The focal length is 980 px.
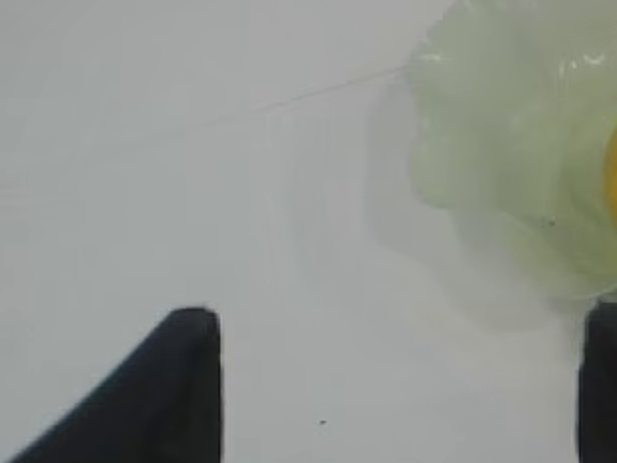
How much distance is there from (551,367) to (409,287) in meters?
0.071

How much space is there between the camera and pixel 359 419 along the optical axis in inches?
15.49

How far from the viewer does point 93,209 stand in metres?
0.510

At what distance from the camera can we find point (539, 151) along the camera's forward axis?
0.443 meters

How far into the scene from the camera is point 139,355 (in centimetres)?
10.6

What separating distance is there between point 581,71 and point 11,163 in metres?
0.309

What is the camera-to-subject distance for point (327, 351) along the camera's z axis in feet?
1.366

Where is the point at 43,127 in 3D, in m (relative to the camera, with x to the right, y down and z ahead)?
(-0.148, -0.059, 0.564)

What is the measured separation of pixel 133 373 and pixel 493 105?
365mm

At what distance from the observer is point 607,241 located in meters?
0.401

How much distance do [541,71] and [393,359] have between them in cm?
15.7

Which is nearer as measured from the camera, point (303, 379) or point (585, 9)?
point (303, 379)

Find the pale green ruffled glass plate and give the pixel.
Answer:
(539, 51)

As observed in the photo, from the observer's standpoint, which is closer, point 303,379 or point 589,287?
point 589,287

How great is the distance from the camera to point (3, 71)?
0.609 m

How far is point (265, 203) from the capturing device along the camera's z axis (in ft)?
1.565

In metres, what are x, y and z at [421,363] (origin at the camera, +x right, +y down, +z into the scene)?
(0.045, 0.052, 0.400)

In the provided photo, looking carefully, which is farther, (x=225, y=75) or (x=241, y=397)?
(x=225, y=75)
